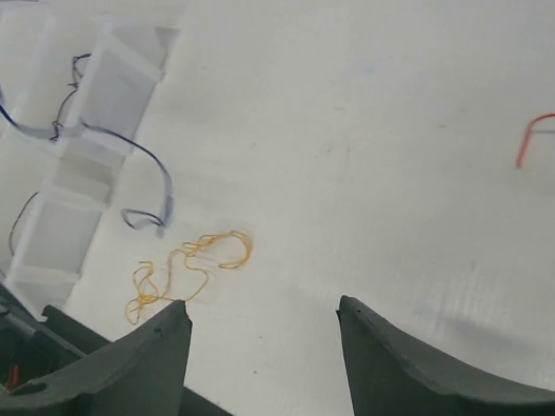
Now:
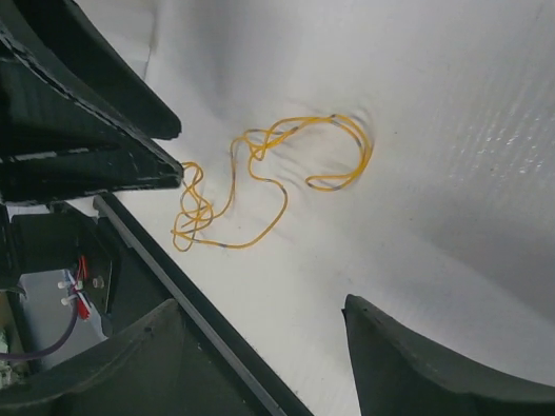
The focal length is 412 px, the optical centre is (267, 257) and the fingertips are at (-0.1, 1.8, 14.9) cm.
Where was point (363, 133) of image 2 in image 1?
[248, 239]
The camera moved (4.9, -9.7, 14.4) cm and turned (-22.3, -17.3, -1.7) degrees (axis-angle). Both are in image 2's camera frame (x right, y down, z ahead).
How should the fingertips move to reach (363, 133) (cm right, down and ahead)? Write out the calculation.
In image 1: (248, 239)
Lens distortion: small
Corrected for the turn = (248, 239) rotated by (22.3, 17.3, 1.7) degrees = (384, 63)
Shift in y = 63 - 133 = -70 px
Pixels from centre = 63 - 257 = -194 px
Depth = (focal length * move down - pixels from centre * move ahead) / shift = (412 * (-9.7) - (-194) * 14.4) / (-70) = (-3996.4 - (-2793.6)) / (-70) = -1202.8 / (-70) = 17.2 cm
Right of the camera = (x - centre x) * depth / focal length = (363 - 267) * 17.2 / 412 = 4.0 cm
Down from the camera = (y - centre y) * depth / focal length = (133 - 257) * 17.2 / 412 = -5.2 cm
Offset = (right, down, depth) - fingertips = (4.0, -5.2, 17.2) - (-0.1, 1.8, 14.9) = (4.1, -7.0, 2.3) cm
Between the fingers? no
